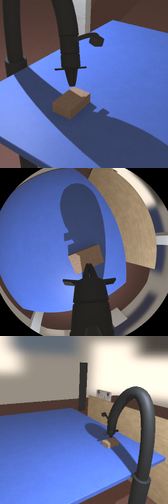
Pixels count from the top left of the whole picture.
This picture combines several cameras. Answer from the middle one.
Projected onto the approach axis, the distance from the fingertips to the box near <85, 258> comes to 3.7 centimetres.
